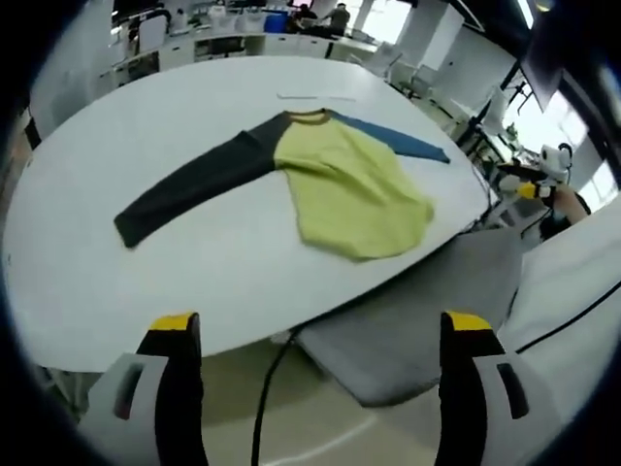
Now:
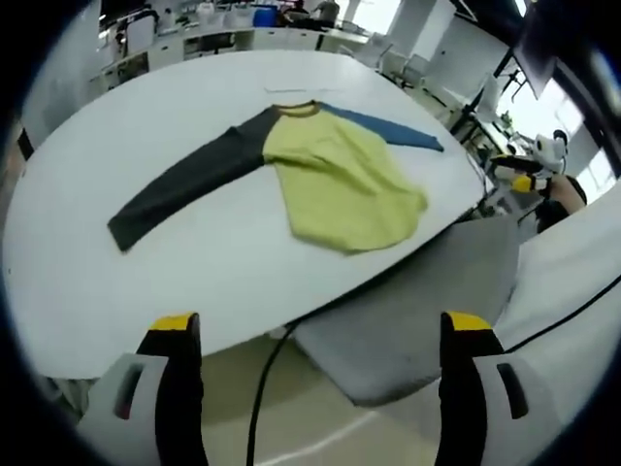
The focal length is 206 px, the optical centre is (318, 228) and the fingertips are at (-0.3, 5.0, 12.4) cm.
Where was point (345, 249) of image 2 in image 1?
[354, 257]
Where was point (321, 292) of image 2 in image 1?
[327, 298]
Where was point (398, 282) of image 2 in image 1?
[404, 291]
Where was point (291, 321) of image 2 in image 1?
[295, 326]
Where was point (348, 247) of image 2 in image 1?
[357, 254]
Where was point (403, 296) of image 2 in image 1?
[408, 304]
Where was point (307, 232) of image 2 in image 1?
[316, 238]
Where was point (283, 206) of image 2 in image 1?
[293, 211]
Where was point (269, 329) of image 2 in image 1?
[272, 333]
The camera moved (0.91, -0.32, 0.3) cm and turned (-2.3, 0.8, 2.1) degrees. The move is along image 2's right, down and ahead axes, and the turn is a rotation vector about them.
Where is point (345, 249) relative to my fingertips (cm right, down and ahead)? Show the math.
Same point in image 1: (354, 257)
Lens distortion: small
With the camera's turn undone = (354, 257) rotated by (2.3, -0.8, -2.1) degrees = (352, 247)
Parallax in x = 352 - 345 = 7 px, too small to triangulate
Depth by eye ≈ 31.5 cm
Right of the camera = (x - centre x) × depth / focal length = (345 - 318) × 31.5 / 206 = 4.1 cm
Down from the camera = (y - centre y) × depth / focal length = (249 - 228) × 31.5 / 206 = 3.2 cm
From the fingertips = (right, down, depth) - fingertips = (4.1, 3.2, 31.5) - (-0.3, 5.0, 12.4) = (4.4, -1.8, 19.1) cm
Between the fingers? no
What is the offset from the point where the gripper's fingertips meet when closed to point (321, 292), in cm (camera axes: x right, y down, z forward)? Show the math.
Same point in image 1: (327, 298)
Lens distortion: small
With the camera's turn undone = (327, 298) rotated by (2.3, -0.8, -2.1) degrees = (326, 289)
Parallax in x = 326 - 321 = 5 px, too small to triangulate
Depth by eye ≈ 27.4 cm
Right of the camera ≈ 0.4 cm
Down from the camera ≈ 8.8 cm
From the fingertips = (right, down, depth) - fingertips = (0.4, 8.8, 27.4) - (-0.3, 5.0, 12.4) = (0.7, 3.8, 15.0) cm
Between the fingers? no
